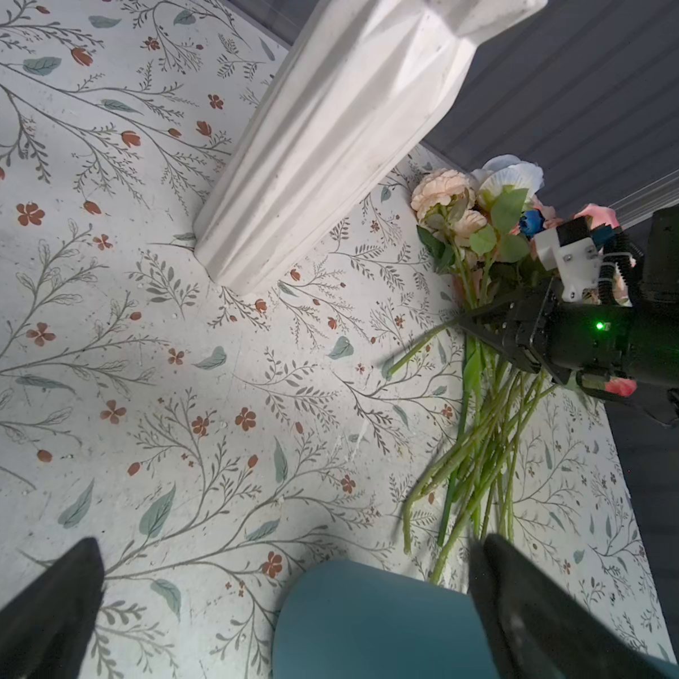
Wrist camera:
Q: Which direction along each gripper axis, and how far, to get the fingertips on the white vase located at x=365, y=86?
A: 3.7 centimetres to the right, 10.6 centimetres up and 13.6 centimetres forward
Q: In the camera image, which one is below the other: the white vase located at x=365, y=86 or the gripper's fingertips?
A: The gripper's fingertips
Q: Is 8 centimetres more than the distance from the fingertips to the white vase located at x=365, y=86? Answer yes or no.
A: No
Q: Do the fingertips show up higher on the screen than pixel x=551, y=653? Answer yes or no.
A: Yes
